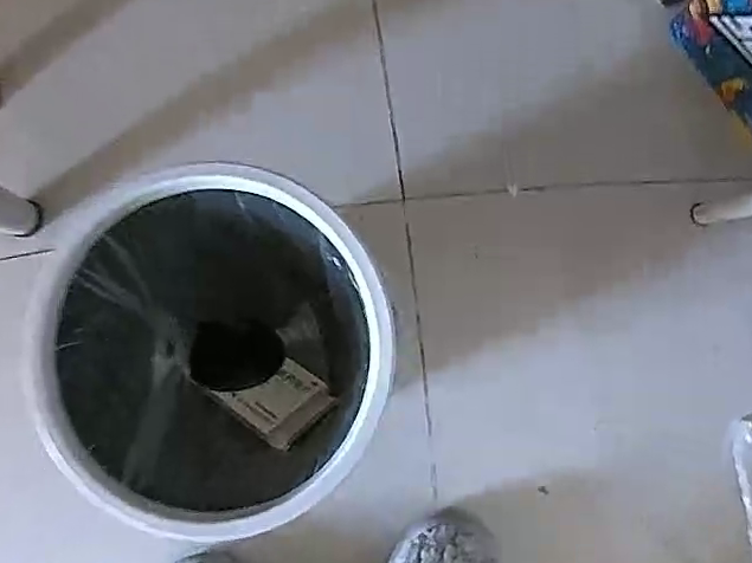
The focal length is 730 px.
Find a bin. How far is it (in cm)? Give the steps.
Pixel: (380, 336)
Opposite edges: (155, 172), (263, 533)
Apparent size = sqrt((263 - 155)^2 + (533 - 172)^2) = 377 px
True size: about 24.9 cm
Depth = focal length * true size / apparent size = 730 * 24.9 / 377 = 48.2 cm
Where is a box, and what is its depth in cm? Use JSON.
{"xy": [275, 400], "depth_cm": 62.3}
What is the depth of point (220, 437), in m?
0.613
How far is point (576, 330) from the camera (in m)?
0.705
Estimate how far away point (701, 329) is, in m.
0.693
